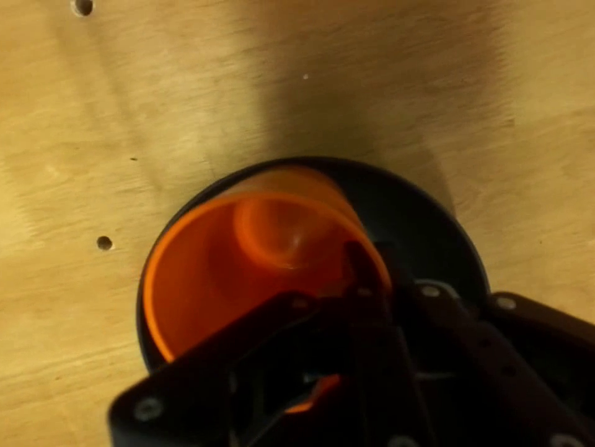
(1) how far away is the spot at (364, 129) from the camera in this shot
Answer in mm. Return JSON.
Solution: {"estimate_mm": 254}
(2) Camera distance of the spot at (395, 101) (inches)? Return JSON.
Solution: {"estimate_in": 10}
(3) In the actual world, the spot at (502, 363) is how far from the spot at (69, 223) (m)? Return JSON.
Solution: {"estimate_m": 0.26}
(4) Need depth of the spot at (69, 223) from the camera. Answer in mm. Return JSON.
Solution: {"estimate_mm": 276}
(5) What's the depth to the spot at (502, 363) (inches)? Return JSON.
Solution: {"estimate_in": 4}
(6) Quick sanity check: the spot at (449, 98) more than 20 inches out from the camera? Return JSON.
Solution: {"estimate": false}
